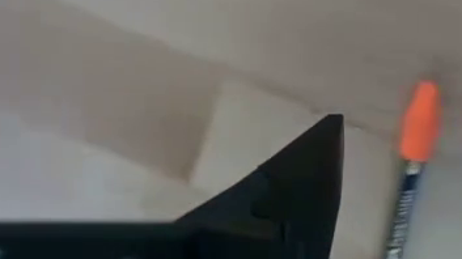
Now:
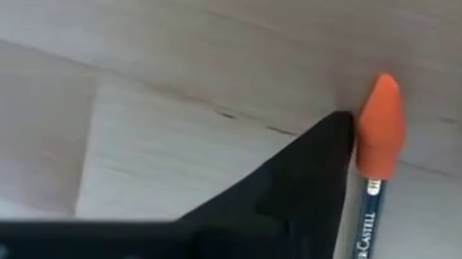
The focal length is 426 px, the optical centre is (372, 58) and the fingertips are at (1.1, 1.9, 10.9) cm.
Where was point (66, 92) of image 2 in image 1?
[202, 88]
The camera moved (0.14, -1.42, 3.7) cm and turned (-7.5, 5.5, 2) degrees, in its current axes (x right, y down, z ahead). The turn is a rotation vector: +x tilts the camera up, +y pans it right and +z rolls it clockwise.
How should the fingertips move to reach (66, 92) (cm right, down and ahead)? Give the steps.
Same point in image 1: (202, 88)
Lens distortion: small
Corrected for the turn = (202, 88) rotated by (7.5, -5.5, -2) degrees = (153, 39)
Parallax in x = 153 - 66 = 87 px
Pixels from centre = 153 - 372 = -219 px
Depth = (focal length * move right - pixels from centre * move ahead) / parallax = (426 * 0.14 - (-219) * 3.7) / 87 = (59.64 - (-810.3)) / 87 = 869.94 / 87 = 10.0 cm
Right of the camera = (x - centre x) * depth / focal length = (66 - 372) * 10.0 / 426 = -7.2 cm
Down from the camera = (y - centre y) * depth / focal length = (92 - 58) * 10.0 / 426 = 0.8 cm
Offset = (right, down, depth) - fingertips = (-7.2, 0.8, 10.0) - (1.1, 1.9, 10.9) = (-8.3, -1.1, -0.9) cm
Between the fingers? no
